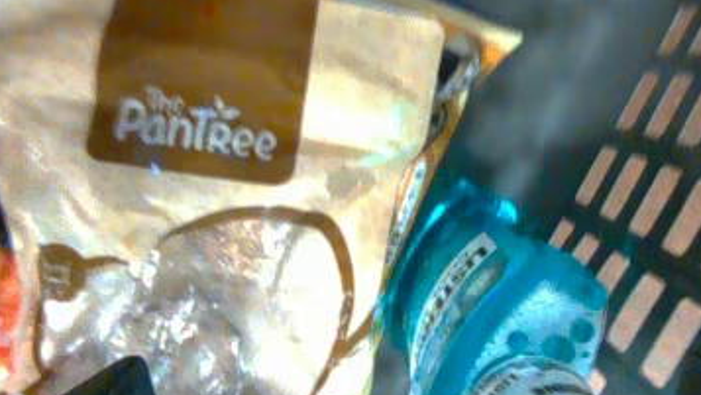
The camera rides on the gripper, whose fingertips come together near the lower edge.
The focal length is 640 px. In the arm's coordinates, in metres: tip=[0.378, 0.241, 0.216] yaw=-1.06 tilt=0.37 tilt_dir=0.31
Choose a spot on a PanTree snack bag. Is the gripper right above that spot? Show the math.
PanTree snack bag: at (215, 201)
Where the gripper would land: (387, 215)
Offset right in the image ≈ -0.060 m
Offset up in the image ≈ 0.008 m
Image right, in the arm's axes = (cos(yaw), sin(yaw)) = (cos(-1.06), sin(-1.06)) = (0.489, -0.872)
Image up, in the arm's axes = (-sin(yaw), cos(yaw)) = (0.872, 0.489)
Move = offset right × image right + offset up × image up = -0.060 × (0.489, -0.872) + 0.008 × (0.872, 0.489) = (-0.022, 0.056) m
Goal = tip + move = (0.378, 0.241) + (-0.022, 0.056) = (0.356, 0.297) m
Length of the move = √((-0.022)² + 0.056²) = 0.060 m
Lined up (within 0.02 m)? 0.060 ≥ 0.02, so no
